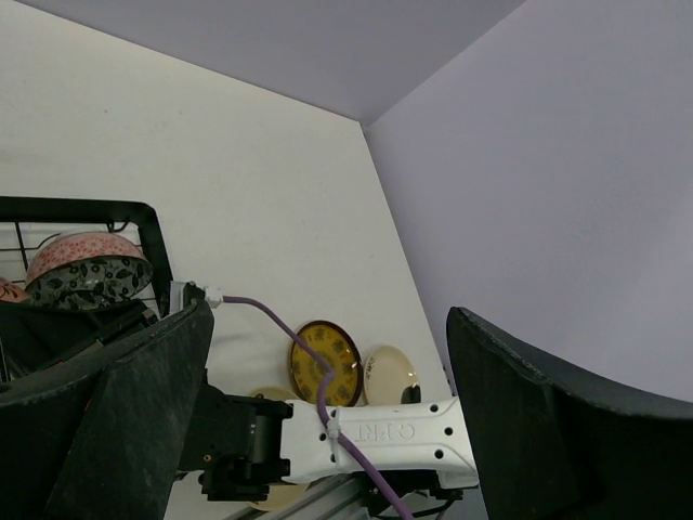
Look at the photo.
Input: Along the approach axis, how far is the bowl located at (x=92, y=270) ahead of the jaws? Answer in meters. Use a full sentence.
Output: Along the tool axis, the bowl located at (x=92, y=270) sits beyond the tool tip by 0.209 meters.
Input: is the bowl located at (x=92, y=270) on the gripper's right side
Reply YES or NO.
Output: NO
